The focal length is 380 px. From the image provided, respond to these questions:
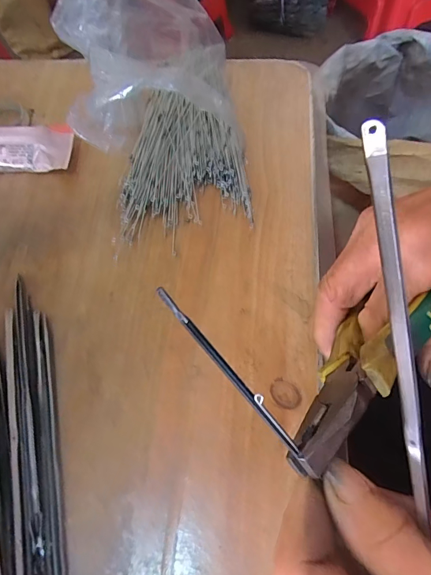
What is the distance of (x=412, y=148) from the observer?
0.384m

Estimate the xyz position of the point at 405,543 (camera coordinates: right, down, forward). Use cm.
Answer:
(6.2, 8.2, 12.5)

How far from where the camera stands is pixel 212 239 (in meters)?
0.298

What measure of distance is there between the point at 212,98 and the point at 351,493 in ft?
0.922

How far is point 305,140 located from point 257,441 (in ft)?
0.835

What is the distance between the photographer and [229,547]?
8.63 inches

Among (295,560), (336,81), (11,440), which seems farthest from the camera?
(336,81)

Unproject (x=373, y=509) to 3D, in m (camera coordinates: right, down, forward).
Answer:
(0.055, 0.077, 0.134)

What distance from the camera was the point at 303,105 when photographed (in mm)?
353

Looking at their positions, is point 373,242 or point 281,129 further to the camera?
point 281,129

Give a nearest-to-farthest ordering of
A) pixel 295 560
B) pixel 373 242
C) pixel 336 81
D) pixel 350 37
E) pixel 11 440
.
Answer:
pixel 295 560 → pixel 373 242 → pixel 11 440 → pixel 336 81 → pixel 350 37

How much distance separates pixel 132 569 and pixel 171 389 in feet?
0.314

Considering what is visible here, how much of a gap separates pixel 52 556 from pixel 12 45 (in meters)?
1.739

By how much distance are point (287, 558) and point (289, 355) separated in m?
0.140

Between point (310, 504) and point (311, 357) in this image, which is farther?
point (311, 357)

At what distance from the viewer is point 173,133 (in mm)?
341

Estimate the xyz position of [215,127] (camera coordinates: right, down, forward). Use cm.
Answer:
(0.0, -14.4, 33.6)

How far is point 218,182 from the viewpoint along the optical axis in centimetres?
31.9

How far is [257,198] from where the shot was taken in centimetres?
31.5

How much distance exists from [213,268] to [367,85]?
20.73 inches

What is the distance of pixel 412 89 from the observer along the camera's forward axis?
0.613 m

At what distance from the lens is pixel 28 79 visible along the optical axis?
1.294 ft
